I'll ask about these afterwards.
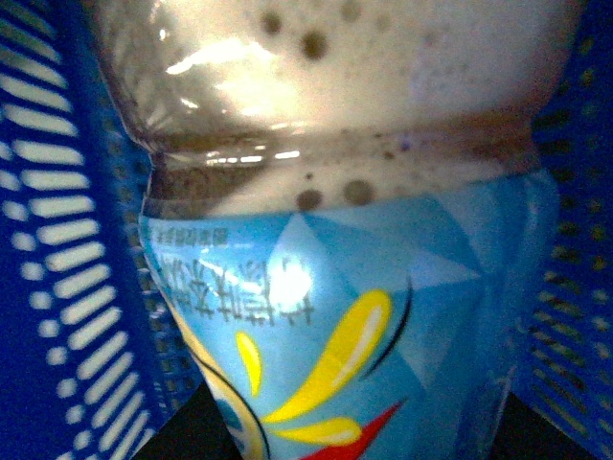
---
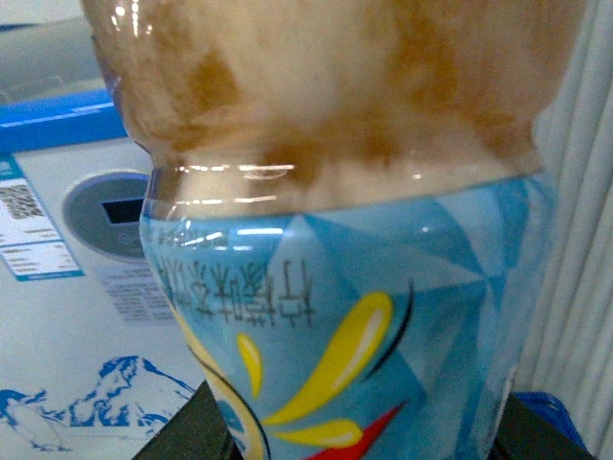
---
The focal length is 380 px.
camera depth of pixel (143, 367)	0.369 metres
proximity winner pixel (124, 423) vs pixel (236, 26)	pixel (236, 26)
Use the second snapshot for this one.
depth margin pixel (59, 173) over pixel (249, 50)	0.193 metres
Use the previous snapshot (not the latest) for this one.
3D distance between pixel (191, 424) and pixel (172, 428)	0.003 metres
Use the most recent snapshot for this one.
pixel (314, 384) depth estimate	0.060 metres
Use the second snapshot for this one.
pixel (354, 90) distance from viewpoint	0.064 metres
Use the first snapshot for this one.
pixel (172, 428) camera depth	0.070 metres
